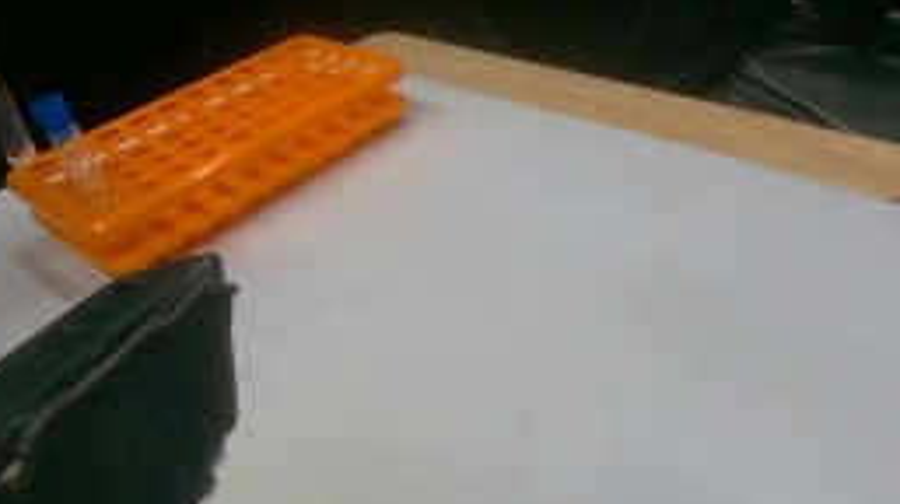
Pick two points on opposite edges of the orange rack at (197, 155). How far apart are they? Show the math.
Real span ≈ 23.9 cm
Opposite edges: (55, 230), (401, 69)
Apparent span = √((401 - 55)² + (230 - 69)²) = 382 px
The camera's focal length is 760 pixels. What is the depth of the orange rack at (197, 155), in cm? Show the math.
Distance = focal length × real span / apparent span = 760 × 23.9 / 382 = 47.5 cm
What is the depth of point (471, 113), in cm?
56.7
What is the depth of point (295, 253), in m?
0.452
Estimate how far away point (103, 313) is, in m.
0.076
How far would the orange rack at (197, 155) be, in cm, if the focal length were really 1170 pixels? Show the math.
Distance = focal length × real span / apparent span = 1170 × 23.9 / 382 = 73.2 cm
